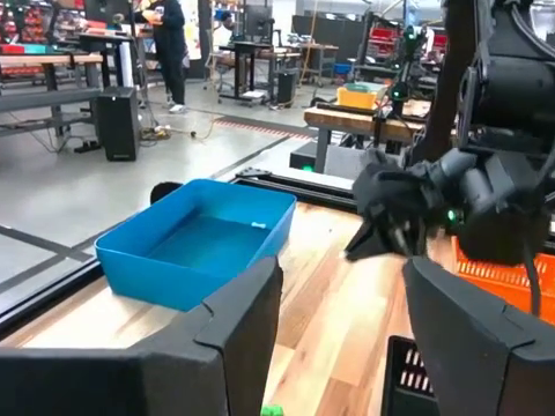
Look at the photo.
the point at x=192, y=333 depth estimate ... 0.064 meters
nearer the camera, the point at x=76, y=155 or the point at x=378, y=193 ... the point at x=378, y=193
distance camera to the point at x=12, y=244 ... 2.191 meters
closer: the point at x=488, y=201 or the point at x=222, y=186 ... the point at x=488, y=201
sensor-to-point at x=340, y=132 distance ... 1.823 meters
